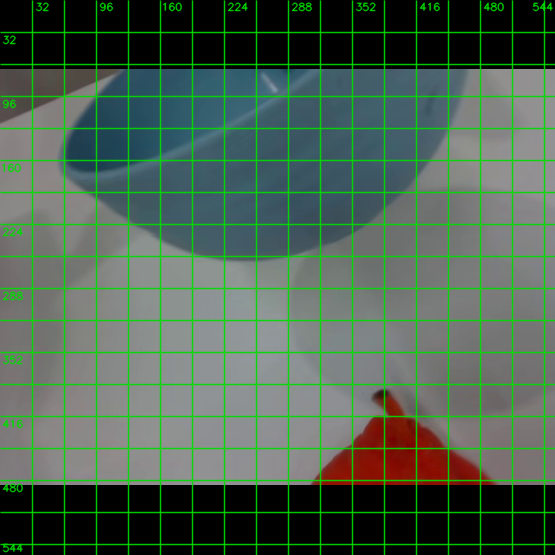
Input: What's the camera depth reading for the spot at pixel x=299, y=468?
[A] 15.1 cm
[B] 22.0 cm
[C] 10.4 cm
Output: B
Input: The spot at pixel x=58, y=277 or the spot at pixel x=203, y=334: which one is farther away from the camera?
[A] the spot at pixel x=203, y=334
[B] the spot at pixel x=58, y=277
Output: B
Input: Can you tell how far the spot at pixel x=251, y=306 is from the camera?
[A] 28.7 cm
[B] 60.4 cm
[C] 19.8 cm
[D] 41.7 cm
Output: A
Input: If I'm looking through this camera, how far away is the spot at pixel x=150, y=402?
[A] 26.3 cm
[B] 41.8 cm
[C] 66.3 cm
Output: A
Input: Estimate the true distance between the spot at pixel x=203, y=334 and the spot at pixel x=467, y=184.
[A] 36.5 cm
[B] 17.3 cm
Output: B
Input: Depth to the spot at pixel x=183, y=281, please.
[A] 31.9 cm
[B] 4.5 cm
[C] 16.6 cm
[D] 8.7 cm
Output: A
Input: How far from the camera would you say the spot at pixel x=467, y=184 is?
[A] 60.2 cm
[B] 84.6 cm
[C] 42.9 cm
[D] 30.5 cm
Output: D
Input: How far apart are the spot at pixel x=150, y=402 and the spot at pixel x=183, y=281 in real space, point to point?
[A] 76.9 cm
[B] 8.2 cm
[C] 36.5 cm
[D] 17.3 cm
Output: B
